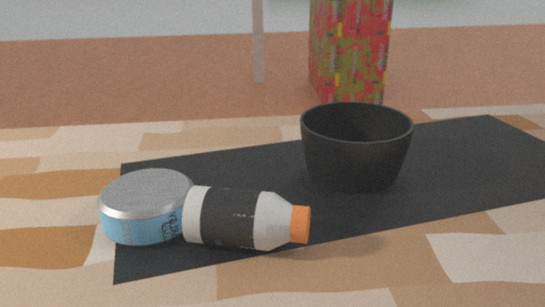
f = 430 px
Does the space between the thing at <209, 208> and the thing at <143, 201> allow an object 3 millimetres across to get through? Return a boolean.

True

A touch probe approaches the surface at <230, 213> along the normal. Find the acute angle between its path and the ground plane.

42°

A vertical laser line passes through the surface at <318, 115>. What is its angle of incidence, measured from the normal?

85°

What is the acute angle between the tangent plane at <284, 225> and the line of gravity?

24°

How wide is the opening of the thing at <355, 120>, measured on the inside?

112 millimetres

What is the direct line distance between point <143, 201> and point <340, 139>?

252 millimetres

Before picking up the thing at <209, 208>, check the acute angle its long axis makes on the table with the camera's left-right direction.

11°

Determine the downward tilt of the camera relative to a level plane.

26°

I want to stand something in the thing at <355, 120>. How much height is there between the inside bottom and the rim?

60 millimetres

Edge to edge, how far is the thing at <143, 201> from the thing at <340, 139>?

123 millimetres

